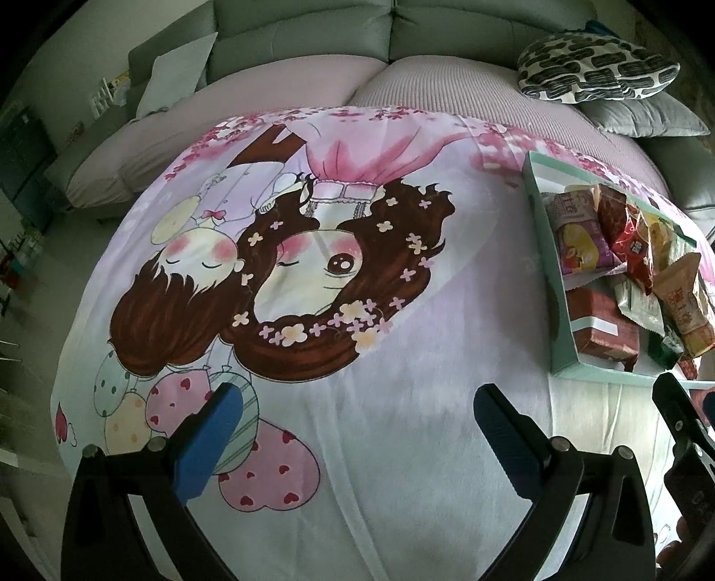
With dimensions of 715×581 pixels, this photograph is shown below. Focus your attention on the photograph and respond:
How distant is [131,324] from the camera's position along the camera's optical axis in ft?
0.61

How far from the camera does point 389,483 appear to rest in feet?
0.43

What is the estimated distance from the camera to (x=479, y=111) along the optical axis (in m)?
0.33

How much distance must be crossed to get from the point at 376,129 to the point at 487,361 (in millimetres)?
295

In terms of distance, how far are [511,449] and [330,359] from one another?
0.12 m

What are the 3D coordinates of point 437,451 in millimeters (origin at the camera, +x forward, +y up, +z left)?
(137, -83, -47)

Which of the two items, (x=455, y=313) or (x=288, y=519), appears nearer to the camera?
(x=288, y=519)

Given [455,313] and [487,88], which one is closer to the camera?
[455,313]

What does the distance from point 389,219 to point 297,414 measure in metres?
0.17

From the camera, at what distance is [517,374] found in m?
0.15

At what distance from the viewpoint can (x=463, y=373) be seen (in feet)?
0.51

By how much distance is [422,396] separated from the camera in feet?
0.50

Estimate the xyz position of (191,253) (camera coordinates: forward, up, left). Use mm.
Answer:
(217, 50, 151)

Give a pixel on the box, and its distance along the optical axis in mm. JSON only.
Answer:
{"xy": [561, 308], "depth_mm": 141}

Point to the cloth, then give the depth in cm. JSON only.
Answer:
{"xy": [402, 424], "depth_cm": 14.7}

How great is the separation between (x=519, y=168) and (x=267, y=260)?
28.7 centimetres

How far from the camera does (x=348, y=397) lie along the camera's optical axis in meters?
0.16

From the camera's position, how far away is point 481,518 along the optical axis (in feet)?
0.37

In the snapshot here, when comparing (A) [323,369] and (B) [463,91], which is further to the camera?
(B) [463,91]
